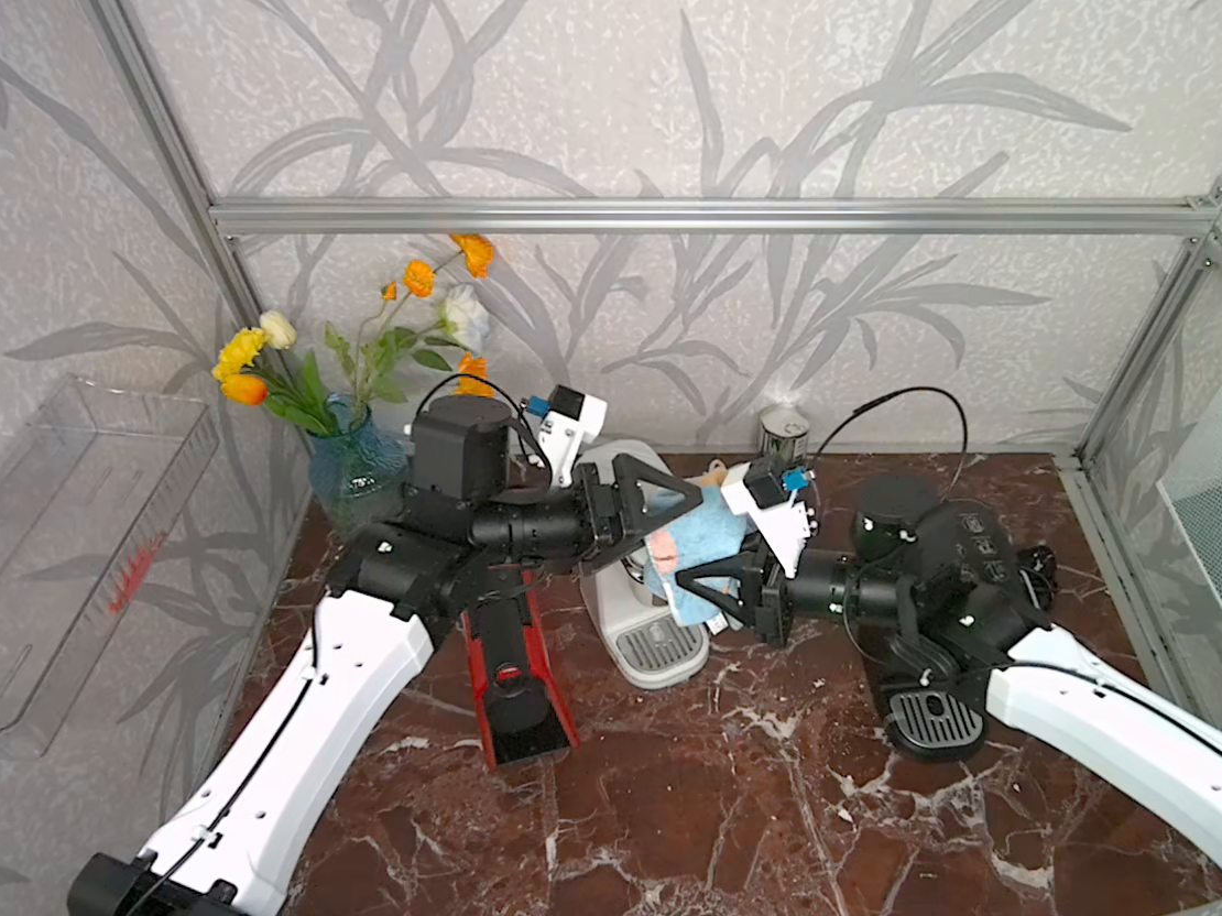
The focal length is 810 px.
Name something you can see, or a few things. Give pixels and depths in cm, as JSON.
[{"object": "blue glass vase", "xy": [347, 466], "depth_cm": 105.1}]
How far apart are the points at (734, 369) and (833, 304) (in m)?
0.166
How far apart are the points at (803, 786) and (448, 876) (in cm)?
39.1
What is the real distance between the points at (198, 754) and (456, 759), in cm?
32.4
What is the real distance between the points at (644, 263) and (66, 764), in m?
0.824
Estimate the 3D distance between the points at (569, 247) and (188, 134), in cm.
43.1
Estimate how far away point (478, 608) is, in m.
0.824
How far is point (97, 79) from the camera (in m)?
0.805
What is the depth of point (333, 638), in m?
0.489
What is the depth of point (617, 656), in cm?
99.0
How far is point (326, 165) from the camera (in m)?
0.932
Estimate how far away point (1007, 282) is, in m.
1.066
